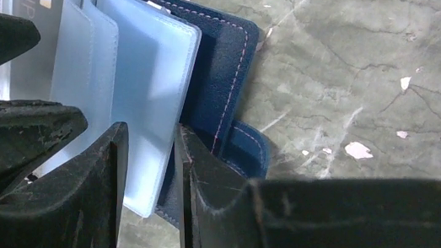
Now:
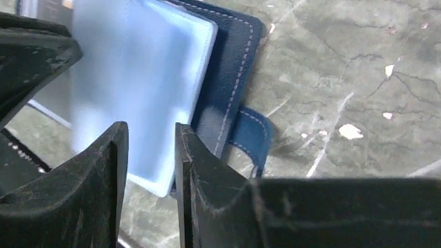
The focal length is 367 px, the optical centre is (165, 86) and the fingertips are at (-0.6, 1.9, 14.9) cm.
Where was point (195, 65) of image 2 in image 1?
[178, 76]
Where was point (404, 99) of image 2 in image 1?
[422, 117]
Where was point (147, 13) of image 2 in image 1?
[128, 14]
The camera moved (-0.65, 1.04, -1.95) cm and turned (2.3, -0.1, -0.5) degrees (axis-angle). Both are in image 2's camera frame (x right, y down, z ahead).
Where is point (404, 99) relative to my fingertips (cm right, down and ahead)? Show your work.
Match in image 1: (422, 117)
Lens distortion: small
Without the rotation = (422, 117) rotated by (-2.3, 0.1, 0.5) degrees = (424, 134)
Disparity in y = 134 − 99 = 35 px
Pixels from centre = 134 − 86 = 48 px
Depth = (focal length × move down − pixels from centre × move ahead) / disparity = (367 × 1.04 − 48 × (-1.95)) / 35 = (381.68 − (-93.6)) / 35 = 475.28 / 35 = 13.6 cm
Right of the camera = (x − centre x) × depth / focal length = (404 − 165) × 13.6 / 367 = 8.9 cm
Down from the camera = (y − centre y) × depth / focal length = (99 − 86) × 13.6 / 367 = 0.5 cm
From the fingertips = (right, down, depth) − fingertips = (8.9, 0.5, 13.6) − (-0.6, 1.9, 14.9) = (9.5, -1.4, -1.3) cm
Between the fingers? no
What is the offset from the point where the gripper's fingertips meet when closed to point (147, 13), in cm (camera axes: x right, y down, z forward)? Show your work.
Match in image 1: (128, 14)
Lens distortion: small
Without the rotation = (128, 14) rotated by (-2.3, 0.1, 0.5) degrees = (129, 29)
Disparity in x = 129 − 147 = -18 px
Pixels from centre = 129 − 165 = -36 px
Depth = (focal length × move right − pixels from centre × move ahead) / disparity = (367 × (-0.65) − (-36) × (-1.95)) / (-18) = (-238.55 − 70.2) / (-18) = -308.75 / (-18) = 17.2 cm
Right of the camera = (x − centre x) × depth / focal length = (147 − 165) × 17.2 / 367 = -0.8 cm
Down from the camera = (y − centre y) × depth / focal length = (13 − 86) × 17.2 / 367 = -3.4 cm
From the fingertips = (right, down, depth) − fingertips = (-0.8, -3.4, 17.2) − (-0.6, 1.9, 14.9) = (-0.2, -5.3, 2.3) cm
Between the fingers? no
